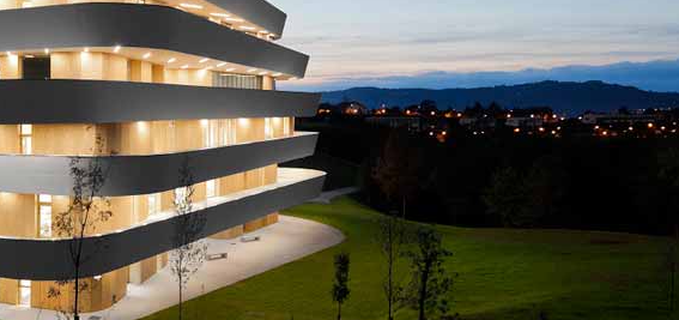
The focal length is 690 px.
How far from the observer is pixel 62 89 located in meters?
25.4

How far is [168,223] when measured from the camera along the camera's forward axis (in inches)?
1216

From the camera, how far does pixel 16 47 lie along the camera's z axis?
88.2ft

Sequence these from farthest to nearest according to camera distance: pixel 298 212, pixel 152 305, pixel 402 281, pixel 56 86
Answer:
pixel 298 212 > pixel 402 281 > pixel 152 305 > pixel 56 86

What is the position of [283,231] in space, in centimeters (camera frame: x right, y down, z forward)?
(-447, 547, 5267)

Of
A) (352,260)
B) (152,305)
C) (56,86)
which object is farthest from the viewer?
(352,260)

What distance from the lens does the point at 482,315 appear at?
29.3 metres

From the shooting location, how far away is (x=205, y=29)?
33.1 metres

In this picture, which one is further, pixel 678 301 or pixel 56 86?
pixel 678 301

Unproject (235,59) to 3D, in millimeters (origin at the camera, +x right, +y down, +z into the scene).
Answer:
(-5938, -5672, 38194)

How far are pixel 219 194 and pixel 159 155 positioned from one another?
14.4 metres

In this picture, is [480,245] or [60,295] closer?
[60,295]

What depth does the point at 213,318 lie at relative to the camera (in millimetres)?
29349

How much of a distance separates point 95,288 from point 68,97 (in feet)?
28.2

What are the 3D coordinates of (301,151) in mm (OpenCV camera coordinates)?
(-3212, -673, 54566)

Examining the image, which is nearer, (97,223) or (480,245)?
(97,223)

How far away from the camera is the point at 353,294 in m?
35.1

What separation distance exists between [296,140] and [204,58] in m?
19.1

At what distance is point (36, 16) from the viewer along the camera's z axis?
86.6 ft

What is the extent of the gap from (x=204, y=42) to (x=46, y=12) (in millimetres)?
8727

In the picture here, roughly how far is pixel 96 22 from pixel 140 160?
19.5 ft

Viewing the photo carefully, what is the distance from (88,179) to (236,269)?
15051 mm

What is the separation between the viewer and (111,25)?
2659 centimetres
